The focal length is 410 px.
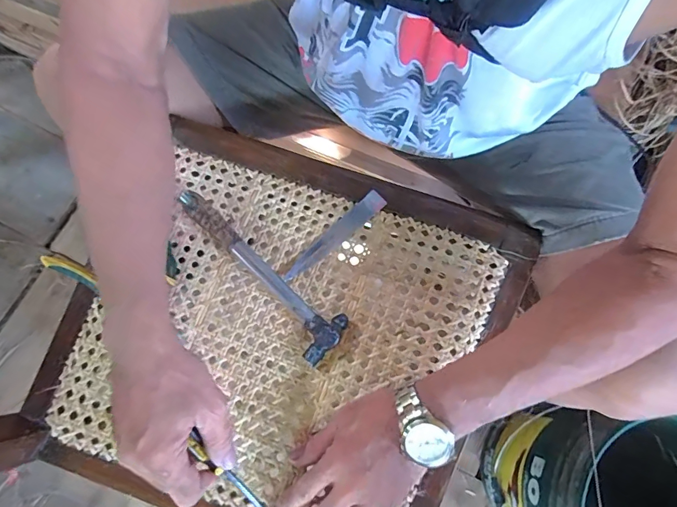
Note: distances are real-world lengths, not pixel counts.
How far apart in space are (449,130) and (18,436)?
0.524 metres

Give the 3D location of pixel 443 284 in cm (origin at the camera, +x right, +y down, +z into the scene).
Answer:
(11.4, 3.4, 44.3)

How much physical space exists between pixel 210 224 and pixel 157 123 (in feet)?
0.417

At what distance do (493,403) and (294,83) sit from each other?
1.426ft

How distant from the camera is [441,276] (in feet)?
1.460

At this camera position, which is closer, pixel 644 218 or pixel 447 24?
pixel 447 24

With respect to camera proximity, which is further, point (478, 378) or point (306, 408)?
point (306, 408)

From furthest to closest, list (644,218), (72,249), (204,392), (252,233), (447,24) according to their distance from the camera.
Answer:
(72,249) → (252,233) → (204,392) → (644,218) → (447,24)

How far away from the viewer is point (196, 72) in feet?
1.626

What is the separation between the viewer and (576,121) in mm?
475

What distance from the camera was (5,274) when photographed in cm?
87.8

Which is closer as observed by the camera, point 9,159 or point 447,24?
point 447,24

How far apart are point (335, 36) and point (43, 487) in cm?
95.2

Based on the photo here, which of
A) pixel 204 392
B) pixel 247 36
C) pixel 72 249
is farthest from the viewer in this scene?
pixel 72 249

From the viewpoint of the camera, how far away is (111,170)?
31.3 centimetres

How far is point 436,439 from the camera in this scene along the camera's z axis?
343 millimetres

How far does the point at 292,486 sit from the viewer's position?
38.3 centimetres

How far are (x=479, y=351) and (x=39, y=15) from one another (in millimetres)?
999

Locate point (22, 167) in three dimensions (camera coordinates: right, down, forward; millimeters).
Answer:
(-704, -191, 908)

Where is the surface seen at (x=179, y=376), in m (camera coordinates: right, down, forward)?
(-0.125, 0.097, 0.321)

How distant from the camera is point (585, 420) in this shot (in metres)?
0.549

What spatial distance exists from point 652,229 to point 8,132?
126.0 centimetres

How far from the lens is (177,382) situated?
31.9cm
